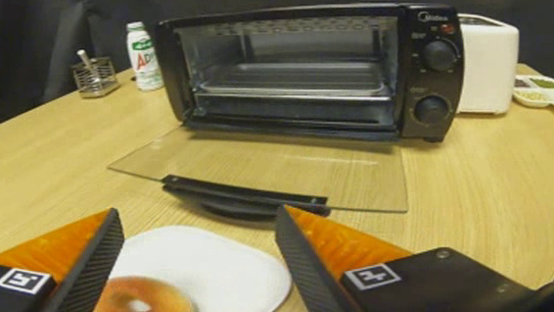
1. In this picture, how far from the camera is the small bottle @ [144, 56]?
around 25.5 in
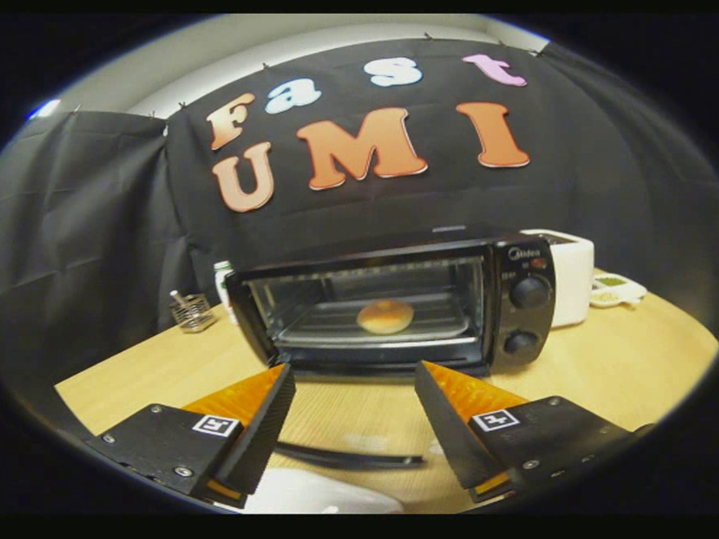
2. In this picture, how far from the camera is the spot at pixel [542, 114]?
around 21.4 in
